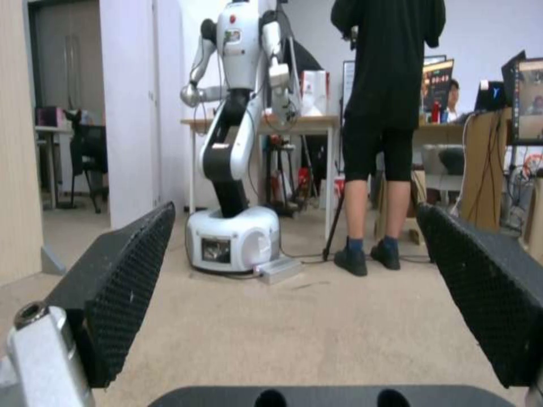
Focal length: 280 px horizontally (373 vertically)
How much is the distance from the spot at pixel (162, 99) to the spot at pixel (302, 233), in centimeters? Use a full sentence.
The distance of the spot at pixel (162, 99) from the spot at pixel (302, 233) is about 127.4 cm.
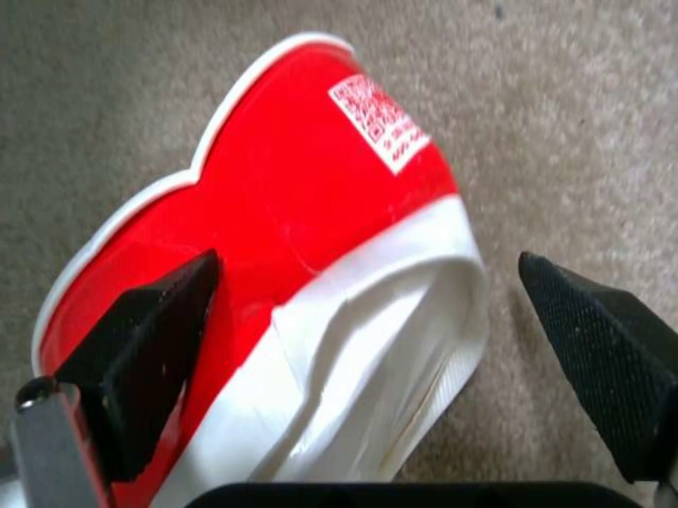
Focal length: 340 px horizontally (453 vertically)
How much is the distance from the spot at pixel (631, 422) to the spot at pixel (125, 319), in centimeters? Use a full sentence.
The distance of the spot at pixel (631, 422) from the spot at pixel (125, 319) is about 12.0 cm.
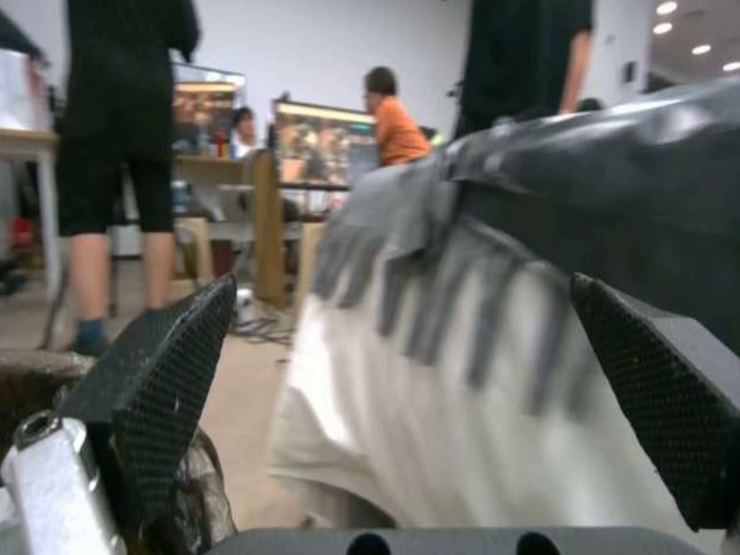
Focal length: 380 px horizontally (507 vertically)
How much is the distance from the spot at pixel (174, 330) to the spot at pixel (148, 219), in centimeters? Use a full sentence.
The distance of the spot at pixel (174, 330) from the spot at pixel (148, 219) is about 153.9 cm.
